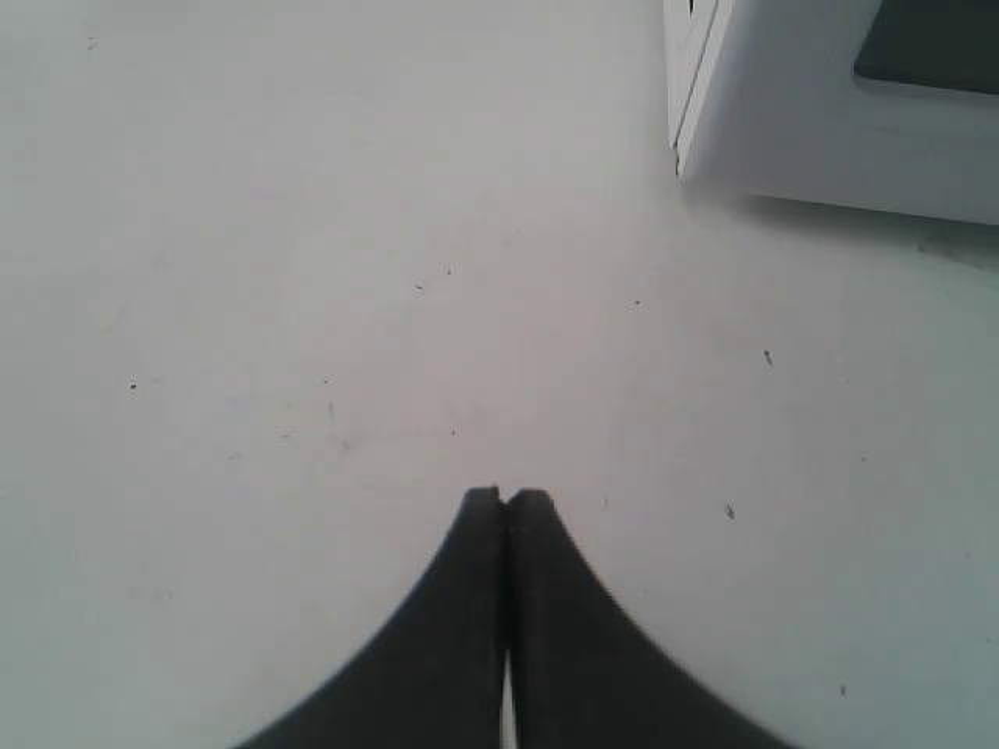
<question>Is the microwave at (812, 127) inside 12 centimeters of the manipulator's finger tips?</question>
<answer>no</answer>
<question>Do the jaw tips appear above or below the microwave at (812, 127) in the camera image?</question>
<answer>below</answer>
